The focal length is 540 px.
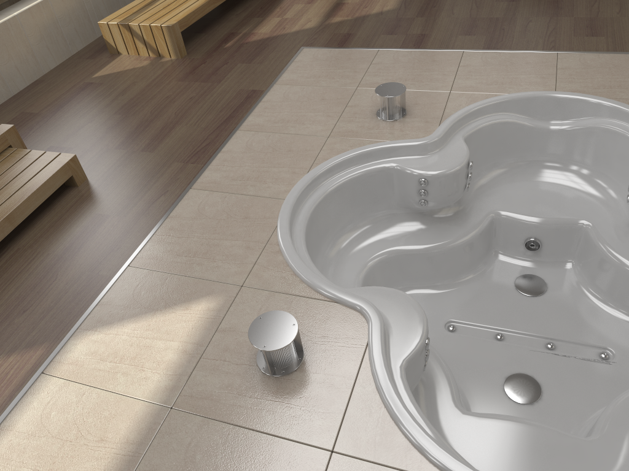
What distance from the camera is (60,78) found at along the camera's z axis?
3590 millimetres

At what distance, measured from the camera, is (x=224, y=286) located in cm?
195

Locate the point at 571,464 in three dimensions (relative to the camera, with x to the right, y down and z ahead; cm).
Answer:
(81, 72, 172)

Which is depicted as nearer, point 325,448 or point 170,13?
point 325,448

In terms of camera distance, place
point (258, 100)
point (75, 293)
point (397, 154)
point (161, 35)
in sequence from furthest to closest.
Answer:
1. point (161, 35)
2. point (258, 100)
3. point (397, 154)
4. point (75, 293)

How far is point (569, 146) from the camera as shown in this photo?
2685 millimetres

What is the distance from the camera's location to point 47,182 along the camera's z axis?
7.85ft

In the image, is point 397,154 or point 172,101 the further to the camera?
point 172,101

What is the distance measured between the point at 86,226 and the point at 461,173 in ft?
5.40

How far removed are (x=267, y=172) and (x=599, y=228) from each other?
1531 millimetres

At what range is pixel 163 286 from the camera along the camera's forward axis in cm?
199

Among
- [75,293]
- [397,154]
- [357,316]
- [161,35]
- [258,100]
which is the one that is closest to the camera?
[357,316]

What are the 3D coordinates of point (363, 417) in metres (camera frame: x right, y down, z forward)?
(0.14, 0.50, 1.50)

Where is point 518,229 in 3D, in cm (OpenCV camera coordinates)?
(99, -3, 264)

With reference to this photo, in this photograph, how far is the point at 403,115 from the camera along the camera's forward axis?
267 centimetres

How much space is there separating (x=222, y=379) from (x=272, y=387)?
161 millimetres

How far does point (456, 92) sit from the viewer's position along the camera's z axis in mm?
2785

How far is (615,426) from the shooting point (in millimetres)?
1794

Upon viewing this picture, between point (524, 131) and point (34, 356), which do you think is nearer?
point (34, 356)

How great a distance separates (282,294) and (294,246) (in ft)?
0.97

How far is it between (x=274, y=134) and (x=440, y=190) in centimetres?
86

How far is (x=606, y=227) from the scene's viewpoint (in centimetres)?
248

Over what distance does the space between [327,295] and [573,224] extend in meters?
1.39
